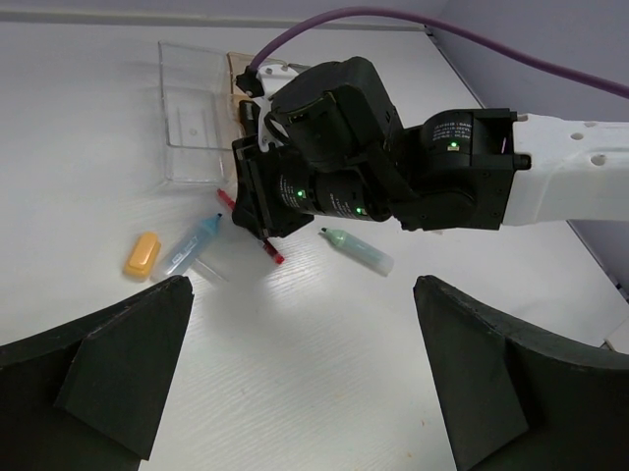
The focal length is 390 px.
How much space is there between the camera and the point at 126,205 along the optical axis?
405 mm

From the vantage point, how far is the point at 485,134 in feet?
0.84

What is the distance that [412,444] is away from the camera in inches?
15.96

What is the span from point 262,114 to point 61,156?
0.24 metres

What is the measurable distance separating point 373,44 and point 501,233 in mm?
428

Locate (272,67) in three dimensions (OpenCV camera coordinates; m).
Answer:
(-0.038, -0.148, 0.325)

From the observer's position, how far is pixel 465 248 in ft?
1.88

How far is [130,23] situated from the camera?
524 millimetres

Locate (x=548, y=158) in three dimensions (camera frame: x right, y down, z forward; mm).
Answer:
(141, -50, 231)

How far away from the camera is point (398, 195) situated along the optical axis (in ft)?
0.88

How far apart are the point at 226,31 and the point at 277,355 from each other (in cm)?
49.3

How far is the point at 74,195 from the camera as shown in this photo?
0.39m

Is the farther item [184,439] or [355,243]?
[355,243]

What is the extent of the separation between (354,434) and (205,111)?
42.5 centimetres

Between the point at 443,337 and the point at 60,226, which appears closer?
the point at 443,337

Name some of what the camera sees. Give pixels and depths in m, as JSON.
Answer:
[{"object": "pale green-tipped marker", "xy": [359, 251], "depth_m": 0.485}, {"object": "light-blue highlighter", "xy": [192, 246], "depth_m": 0.399}]

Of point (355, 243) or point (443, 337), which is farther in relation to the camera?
point (355, 243)

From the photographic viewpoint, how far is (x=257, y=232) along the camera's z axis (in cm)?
41.5
